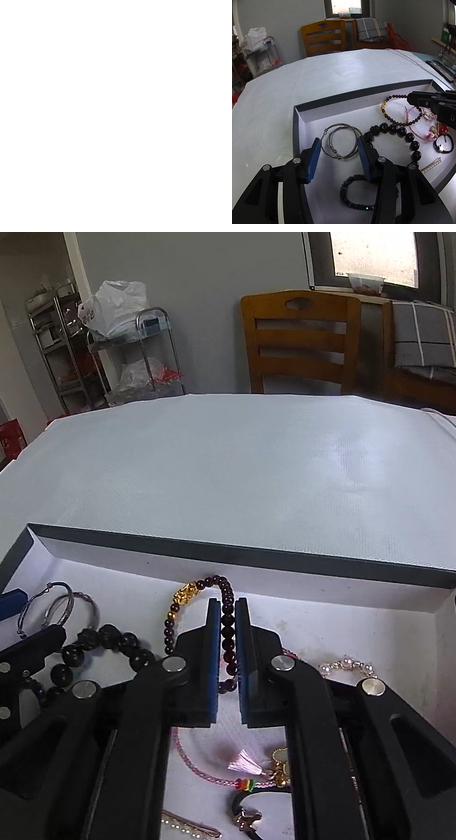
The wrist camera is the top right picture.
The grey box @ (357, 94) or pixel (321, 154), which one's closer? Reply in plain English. Checking pixel (321, 154) against the grey box @ (357, 94), the one with less depth is pixel (321, 154).
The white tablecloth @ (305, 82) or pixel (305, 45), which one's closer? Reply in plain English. Checking pixel (305, 45) against the white tablecloth @ (305, 82), the one with less depth is the white tablecloth @ (305, 82).
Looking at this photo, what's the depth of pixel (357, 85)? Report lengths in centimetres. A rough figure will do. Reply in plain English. Pixel (357, 85) sits 23 cm from the camera.
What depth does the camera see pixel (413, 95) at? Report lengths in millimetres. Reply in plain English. The range from the camera to pixel (413, 95) is 130 mm.
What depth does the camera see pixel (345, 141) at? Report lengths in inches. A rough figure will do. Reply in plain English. Pixel (345, 141) appears at a camera distance of 6 in.
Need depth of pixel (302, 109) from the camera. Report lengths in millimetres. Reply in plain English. The distance from the camera to pixel (302, 109) is 143 mm.
